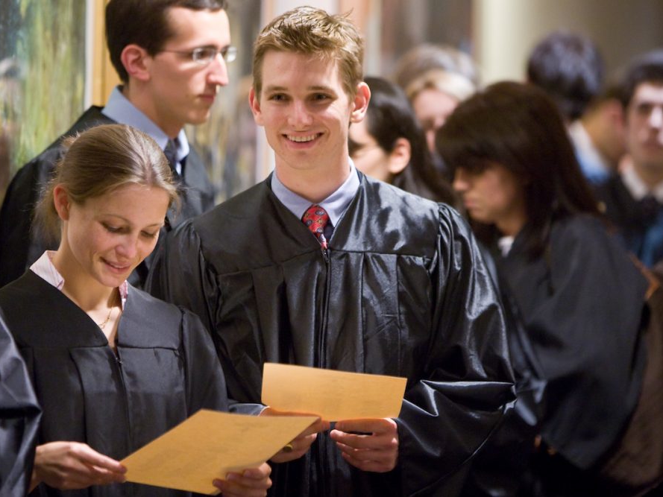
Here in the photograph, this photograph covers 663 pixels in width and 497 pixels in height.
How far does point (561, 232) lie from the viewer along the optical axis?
8095 millimetres

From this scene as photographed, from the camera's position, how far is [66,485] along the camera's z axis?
15.6ft

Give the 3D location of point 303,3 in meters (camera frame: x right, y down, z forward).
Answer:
(-0.14, -1.25, 10.49)

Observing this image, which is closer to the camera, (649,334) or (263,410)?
(263,410)

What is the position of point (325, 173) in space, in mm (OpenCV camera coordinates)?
(-17, -214, 5940)

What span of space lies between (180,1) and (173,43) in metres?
0.15

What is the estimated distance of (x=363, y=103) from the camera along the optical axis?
611cm

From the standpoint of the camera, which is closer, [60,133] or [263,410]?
[263,410]

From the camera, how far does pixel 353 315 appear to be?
5.83 metres

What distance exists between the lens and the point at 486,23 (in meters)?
17.4

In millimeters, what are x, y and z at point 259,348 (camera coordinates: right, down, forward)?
(-204, 281, 5812)

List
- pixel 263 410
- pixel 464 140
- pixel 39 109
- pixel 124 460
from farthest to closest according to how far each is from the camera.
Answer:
pixel 464 140 → pixel 39 109 → pixel 263 410 → pixel 124 460

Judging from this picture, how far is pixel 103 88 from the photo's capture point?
7.78m

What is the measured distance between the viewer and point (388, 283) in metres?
5.93

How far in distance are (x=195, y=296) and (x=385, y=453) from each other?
0.73 metres

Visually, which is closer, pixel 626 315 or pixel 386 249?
pixel 386 249

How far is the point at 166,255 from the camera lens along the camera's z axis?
6030 millimetres

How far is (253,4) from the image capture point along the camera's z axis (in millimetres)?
9685

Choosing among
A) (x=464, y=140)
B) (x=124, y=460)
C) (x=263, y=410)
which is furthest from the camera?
(x=464, y=140)

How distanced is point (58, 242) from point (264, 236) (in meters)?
0.59

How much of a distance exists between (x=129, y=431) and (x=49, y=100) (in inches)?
89.0

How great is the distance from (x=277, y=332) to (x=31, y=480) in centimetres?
119

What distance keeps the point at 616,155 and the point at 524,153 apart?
6.17 metres
